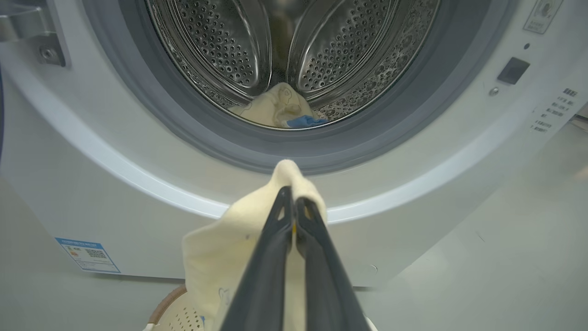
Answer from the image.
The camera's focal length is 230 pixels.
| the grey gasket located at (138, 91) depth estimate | 19.8 cm |
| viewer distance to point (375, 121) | 26.8 cm |
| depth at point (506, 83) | 21.2 cm |
